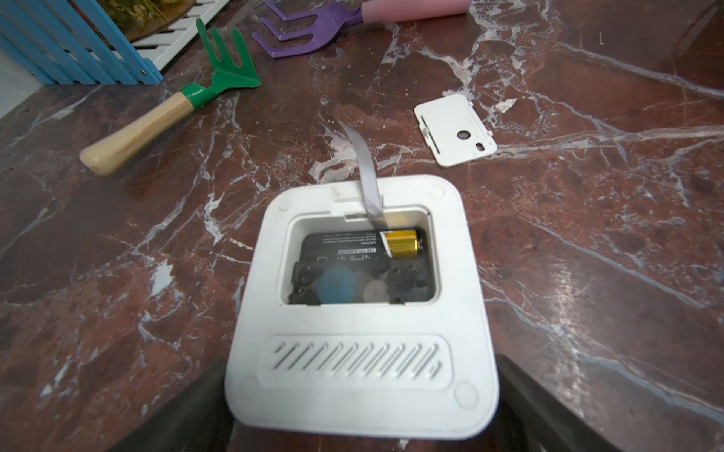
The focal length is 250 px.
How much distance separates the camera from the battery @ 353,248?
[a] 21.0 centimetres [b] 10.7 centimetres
b
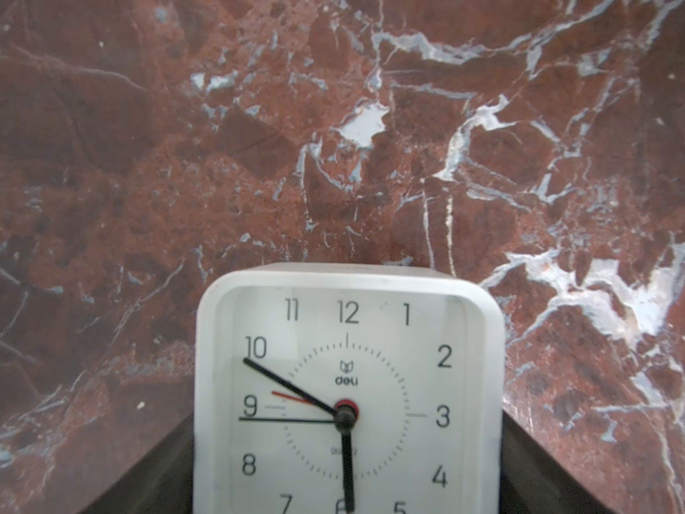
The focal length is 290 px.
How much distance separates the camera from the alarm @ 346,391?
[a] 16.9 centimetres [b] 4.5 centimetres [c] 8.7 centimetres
c
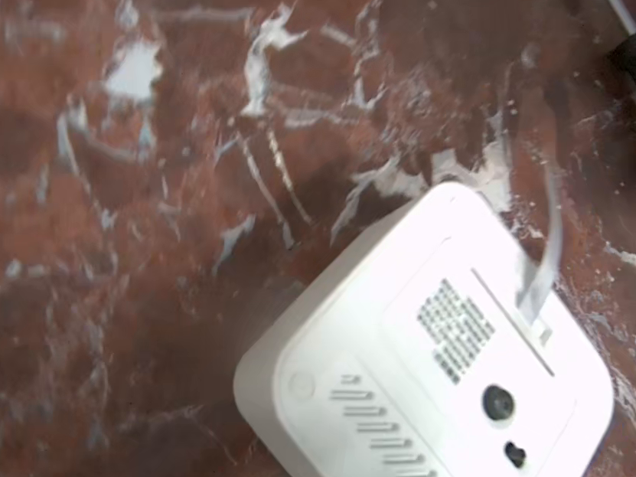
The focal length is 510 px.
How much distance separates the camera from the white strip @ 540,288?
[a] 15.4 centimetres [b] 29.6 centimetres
a
